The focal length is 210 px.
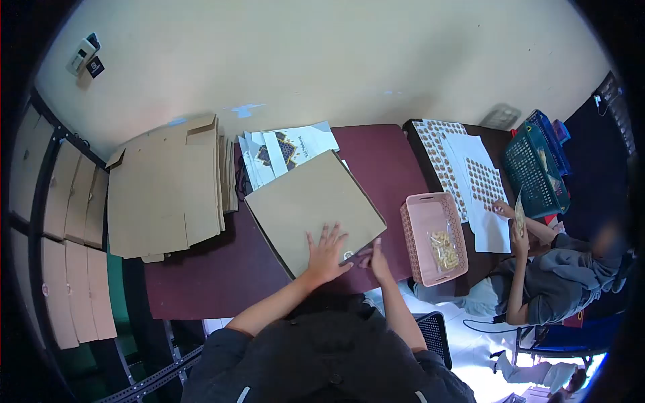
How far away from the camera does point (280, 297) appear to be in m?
0.411

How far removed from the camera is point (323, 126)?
774 mm

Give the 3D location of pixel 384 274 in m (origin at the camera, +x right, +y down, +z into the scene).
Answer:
(0.154, 0.184, 0.509)

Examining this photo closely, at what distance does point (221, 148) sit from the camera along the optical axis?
0.646 metres

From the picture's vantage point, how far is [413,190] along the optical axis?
776 millimetres

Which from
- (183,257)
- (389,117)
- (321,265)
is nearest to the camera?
(321,265)

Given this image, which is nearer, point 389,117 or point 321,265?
point 321,265

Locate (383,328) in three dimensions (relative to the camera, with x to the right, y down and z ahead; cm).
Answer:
(9.7, 20.8, 29.2)

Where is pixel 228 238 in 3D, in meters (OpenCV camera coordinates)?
(-0.321, 0.111, 0.622)

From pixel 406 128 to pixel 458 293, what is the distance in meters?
0.802

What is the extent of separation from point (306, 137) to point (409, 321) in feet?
2.280

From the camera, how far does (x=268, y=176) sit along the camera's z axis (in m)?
0.681

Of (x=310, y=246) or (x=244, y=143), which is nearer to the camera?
(x=310, y=246)

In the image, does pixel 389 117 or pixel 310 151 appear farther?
pixel 389 117

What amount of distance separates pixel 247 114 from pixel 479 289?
111.3 centimetres

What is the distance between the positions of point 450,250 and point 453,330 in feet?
4.782

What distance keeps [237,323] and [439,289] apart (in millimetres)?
971

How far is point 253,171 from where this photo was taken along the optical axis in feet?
2.235

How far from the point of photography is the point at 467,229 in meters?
0.706

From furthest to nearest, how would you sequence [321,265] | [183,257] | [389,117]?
[389,117] > [183,257] > [321,265]

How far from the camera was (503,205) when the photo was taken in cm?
77.2

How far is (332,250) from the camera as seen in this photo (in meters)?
0.524

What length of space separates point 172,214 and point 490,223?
4.023 feet
